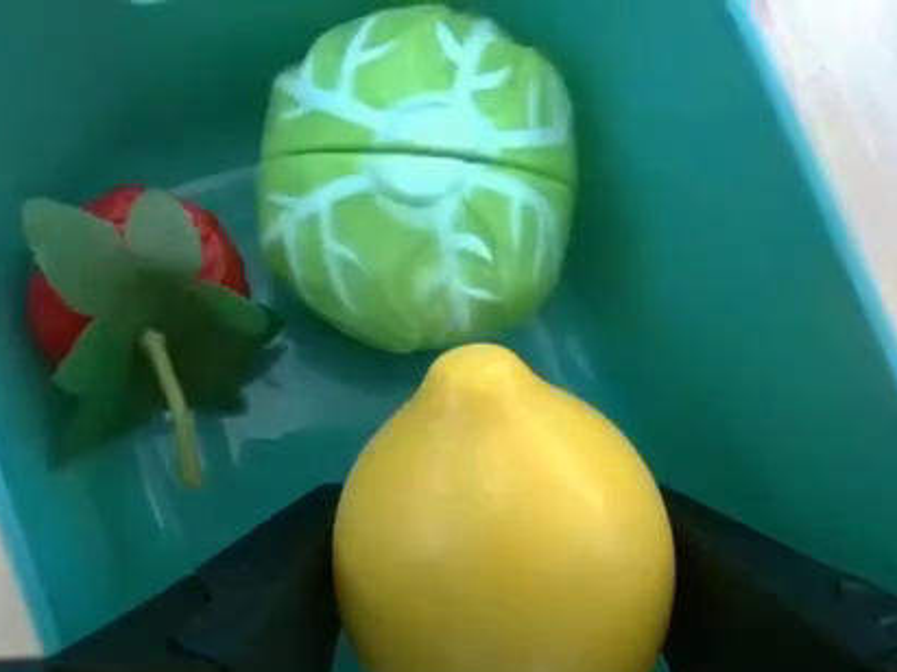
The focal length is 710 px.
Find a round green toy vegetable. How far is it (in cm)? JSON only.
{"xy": [417, 175], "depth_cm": 9.3}
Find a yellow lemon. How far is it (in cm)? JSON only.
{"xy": [505, 548], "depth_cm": 8.1}
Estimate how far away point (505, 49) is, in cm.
10.0
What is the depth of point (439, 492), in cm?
8.4
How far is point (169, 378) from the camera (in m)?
0.102
